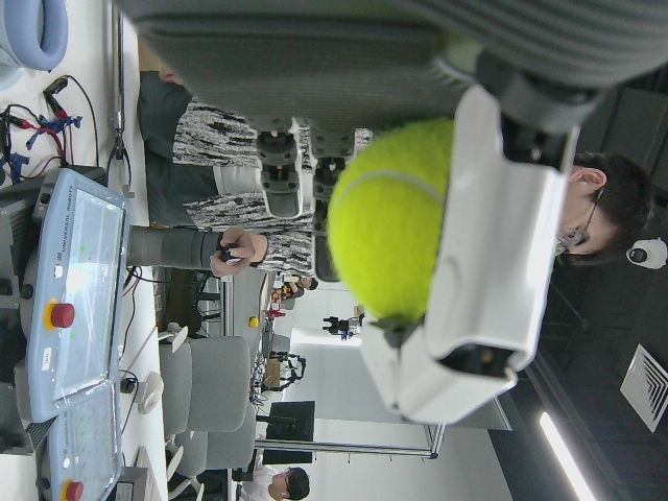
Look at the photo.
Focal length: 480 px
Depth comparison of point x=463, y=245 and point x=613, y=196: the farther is point x=613, y=196.
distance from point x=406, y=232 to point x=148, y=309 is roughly 1.257 m
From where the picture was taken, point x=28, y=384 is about 0.584 m away.
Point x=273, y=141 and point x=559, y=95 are 0.105 m apart.
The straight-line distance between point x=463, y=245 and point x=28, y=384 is 0.665 m.
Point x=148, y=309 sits 1.244 m from the camera.
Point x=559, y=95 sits 0.064 m from the camera.
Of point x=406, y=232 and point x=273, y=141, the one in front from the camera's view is point x=406, y=232.
